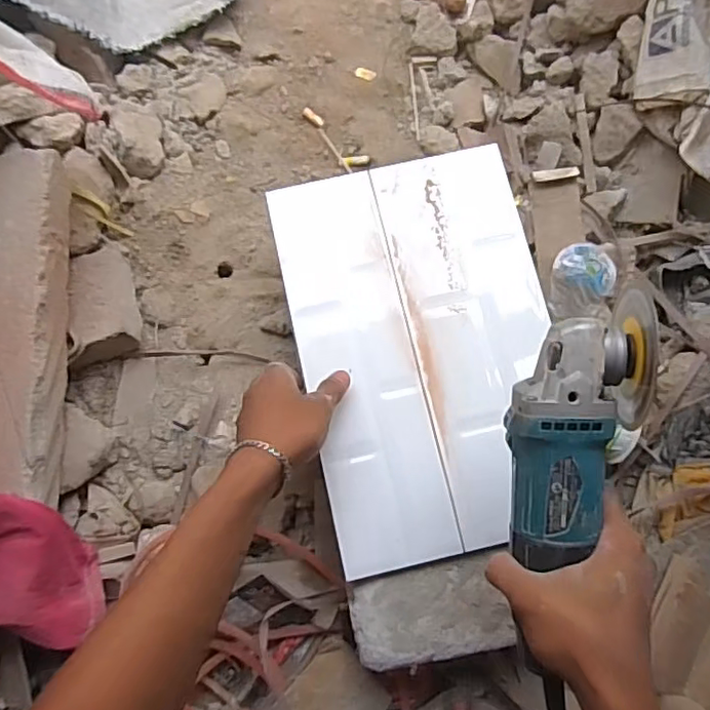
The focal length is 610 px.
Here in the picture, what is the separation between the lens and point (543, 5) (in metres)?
0.753

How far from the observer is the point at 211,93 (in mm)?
779

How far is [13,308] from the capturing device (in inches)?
21.45

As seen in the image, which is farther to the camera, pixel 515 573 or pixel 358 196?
pixel 358 196

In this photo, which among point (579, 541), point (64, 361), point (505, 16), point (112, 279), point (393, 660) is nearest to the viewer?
point (579, 541)

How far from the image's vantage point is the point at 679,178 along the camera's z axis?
0.686 metres

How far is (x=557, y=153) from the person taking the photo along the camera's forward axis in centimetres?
72.6

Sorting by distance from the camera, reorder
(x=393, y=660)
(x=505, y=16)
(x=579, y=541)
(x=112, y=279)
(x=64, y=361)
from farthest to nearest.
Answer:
(x=505, y=16) → (x=112, y=279) → (x=64, y=361) → (x=393, y=660) → (x=579, y=541)

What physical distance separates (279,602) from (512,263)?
0.407 meters

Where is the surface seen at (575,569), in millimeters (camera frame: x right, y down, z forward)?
(142, 139, 374)

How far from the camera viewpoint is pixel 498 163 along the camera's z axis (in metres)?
0.638

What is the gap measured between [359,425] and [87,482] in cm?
29.1

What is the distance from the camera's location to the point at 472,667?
61.2 centimetres

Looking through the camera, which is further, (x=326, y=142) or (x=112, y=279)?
(x=326, y=142)

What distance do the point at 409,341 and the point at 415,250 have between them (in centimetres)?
9.6

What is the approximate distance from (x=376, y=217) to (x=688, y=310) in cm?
37.1

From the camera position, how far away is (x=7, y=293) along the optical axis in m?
0.547

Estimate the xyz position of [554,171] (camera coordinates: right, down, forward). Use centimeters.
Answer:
(23.3, -21.2, 70.1)

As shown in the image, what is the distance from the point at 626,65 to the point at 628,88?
0.028 metres

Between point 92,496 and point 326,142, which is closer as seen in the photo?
point 92,496

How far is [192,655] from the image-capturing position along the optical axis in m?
0.409

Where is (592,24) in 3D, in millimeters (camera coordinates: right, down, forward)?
(279, -385, 709)

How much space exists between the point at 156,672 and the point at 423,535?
0.833ft
